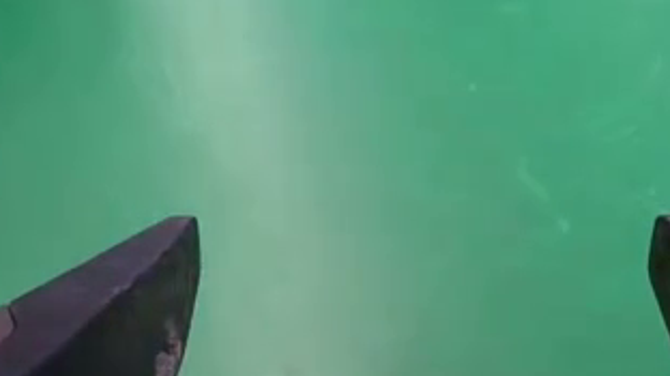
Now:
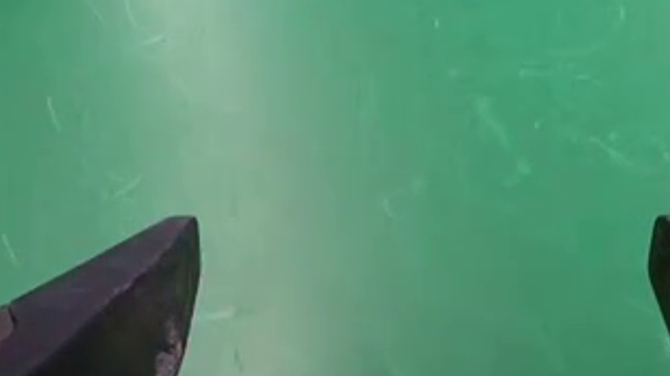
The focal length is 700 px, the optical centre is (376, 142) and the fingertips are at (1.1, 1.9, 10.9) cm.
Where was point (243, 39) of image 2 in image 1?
[283, 108]
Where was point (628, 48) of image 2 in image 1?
[664, 103]
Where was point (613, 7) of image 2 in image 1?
[647, 62]
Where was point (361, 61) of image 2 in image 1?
[399, 125]
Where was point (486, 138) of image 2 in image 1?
[526, 197]
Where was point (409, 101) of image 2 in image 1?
[448, 163]
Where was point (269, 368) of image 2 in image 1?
out of view
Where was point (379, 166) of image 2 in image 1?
[418, 228]
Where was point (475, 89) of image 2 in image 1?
[514, 149]
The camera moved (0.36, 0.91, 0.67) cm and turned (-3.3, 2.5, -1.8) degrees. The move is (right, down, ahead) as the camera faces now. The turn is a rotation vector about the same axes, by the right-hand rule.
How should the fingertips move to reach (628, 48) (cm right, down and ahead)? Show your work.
Match in image 1: (664, 103)
Lens distortion: small
Corrected for the turn = (664, 103) rotated by (3.3, -2.5, 1.8) degrees = (632, 72)
Disparity in y = 72 - 48 = 24 px
Pixels from centre = 72 - 142 = -70 px
Depth = (focal length * move down - pixels from centre * move ahead) / disparity = (700 * 0.91 - (-70) * 0.67) / 24 = (637 - (-46.9)) / 24 = 683.9 / 24 = 28.5 cm
Right of the camera = (x - centre x) * depth / focal length = (628 - 376) * 28.5 / 700 = 10.3 cm
Down from the camera = (y - centre y) * depth / focal length = (48 - 142) * 28.5 / 700 = -3.8 cm
Offset = (right, down, depth) - fingertips = (10.3, -3.8, 28.5) - (1.1, 1.9, 10.9) = (9.2, -5.7, 17.6) cm
Between the fingers? no
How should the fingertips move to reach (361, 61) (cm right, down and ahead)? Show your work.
Match in image 1: (399, 125)
Lens distortion: small
Corrected for the turn = (399, 125) rotated by (3.3, -2.5, 1.8) degrees = (370, 85)
Disparity in y = 85 - 61 = 24 px
Pixels from centre = 85 - 142 = -57 px
Depth = (focal length * move down - pixels from centre * move ahead) / disparity = (700 * 0.91 - (-57) * 0.67) / 24 = (637 - (-38.19)) / 24 = 675.19 / 24 = 28.1 cm
Right of the camera = (x - centre x) * depth / focal length = (361 - 376) * 28.1 / 700 = -0.6 cm
Down from the camera = (y - centre y) * depth / focal length = (61 - 142) * 28.1 / 700 = -3.3 cm
Offset = (right, down, depth) - fingertips = (-0.6, -3.3, 28.1) - (1.1, 1.9, 10.9) = (-1.7, -5.2, 17.2) cm
Between the fingers? no
